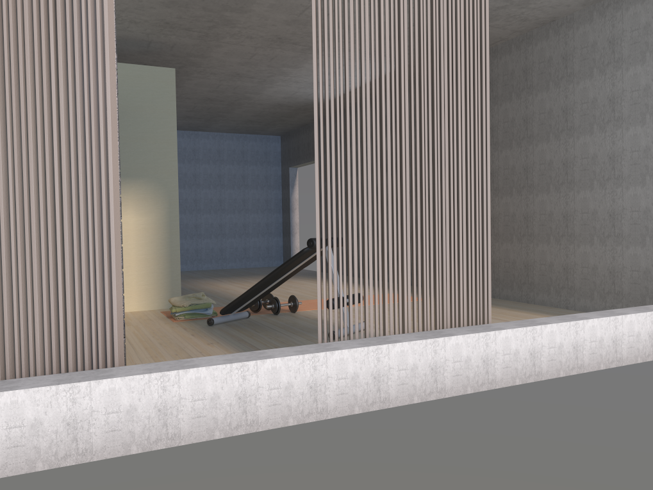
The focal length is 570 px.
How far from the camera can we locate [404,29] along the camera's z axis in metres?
2.99

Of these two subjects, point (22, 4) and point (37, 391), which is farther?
point (22, 4)

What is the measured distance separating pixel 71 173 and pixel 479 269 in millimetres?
2177

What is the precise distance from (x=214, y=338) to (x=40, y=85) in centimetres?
246

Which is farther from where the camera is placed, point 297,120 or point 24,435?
point 297,120

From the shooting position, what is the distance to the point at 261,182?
11892 mm

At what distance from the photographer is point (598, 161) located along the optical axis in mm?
5060

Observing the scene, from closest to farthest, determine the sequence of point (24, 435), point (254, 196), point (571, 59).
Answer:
1. point (24, 435)
2. point (571, 59)
3. point (254, 196)

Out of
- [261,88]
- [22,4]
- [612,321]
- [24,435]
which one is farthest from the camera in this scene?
[261,88]

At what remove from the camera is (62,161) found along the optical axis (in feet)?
7.55

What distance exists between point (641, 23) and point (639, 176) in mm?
1248

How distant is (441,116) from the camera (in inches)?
122

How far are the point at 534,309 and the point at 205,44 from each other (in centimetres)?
429

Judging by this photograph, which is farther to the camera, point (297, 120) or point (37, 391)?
point (297, 120)

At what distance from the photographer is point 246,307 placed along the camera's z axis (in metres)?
5.06

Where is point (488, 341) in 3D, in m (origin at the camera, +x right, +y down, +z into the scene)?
(0.86, 0.51, 3.01)

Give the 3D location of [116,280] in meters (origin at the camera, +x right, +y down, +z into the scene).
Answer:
(-0.89, 0.15, 2.40)

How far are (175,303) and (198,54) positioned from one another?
285 centimetres

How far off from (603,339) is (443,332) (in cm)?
110

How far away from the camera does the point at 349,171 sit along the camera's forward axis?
2.86m

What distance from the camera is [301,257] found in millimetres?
4436

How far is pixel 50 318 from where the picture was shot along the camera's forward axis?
7.59ft

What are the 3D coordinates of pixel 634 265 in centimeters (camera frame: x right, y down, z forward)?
(259, 17, 478)
